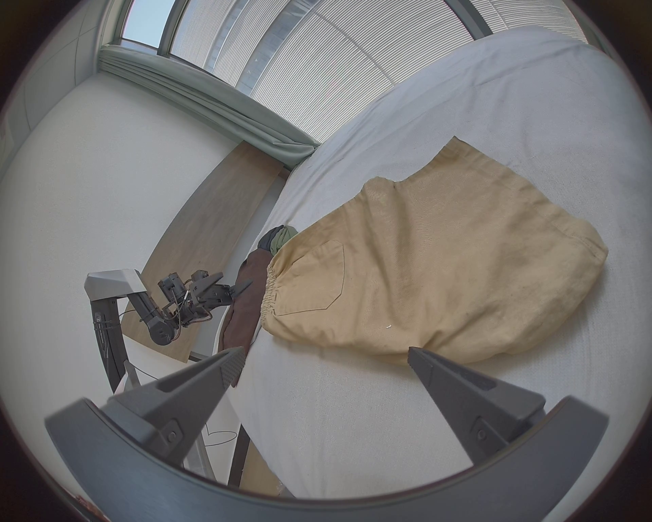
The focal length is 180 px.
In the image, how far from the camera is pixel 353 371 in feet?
0.605

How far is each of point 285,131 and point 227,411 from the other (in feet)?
4.894

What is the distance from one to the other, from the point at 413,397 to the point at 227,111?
5.123ft

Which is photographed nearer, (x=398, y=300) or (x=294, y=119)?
(x=398, y=300)

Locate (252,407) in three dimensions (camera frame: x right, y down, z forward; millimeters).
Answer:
(-153, 308, 288)

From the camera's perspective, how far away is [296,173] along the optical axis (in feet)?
3.611

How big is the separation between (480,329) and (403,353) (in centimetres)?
6.7

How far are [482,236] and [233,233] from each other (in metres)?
1.104

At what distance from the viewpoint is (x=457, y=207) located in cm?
17.1

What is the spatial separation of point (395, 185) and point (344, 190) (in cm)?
20.6

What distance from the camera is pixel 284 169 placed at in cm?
131.1

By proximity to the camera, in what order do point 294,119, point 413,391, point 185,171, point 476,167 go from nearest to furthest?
point 413,391
point 476,167
point 185,171
point 294,119

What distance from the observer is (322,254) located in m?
0.308

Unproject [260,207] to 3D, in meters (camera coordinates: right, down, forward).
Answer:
(-0.438, -0.365, 1.125)

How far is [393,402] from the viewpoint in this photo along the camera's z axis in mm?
133

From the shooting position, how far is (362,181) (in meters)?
0.376

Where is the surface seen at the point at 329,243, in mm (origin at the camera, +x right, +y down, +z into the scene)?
(7, -31, 301)

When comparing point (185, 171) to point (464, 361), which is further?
point (185, 171)

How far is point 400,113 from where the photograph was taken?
0.408 metres

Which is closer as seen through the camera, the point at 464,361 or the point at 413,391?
the point at 464,361

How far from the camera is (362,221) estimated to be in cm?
24.7

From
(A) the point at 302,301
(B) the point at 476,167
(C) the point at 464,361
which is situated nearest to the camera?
(C) the point at 464,361

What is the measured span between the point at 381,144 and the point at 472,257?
1.290ft
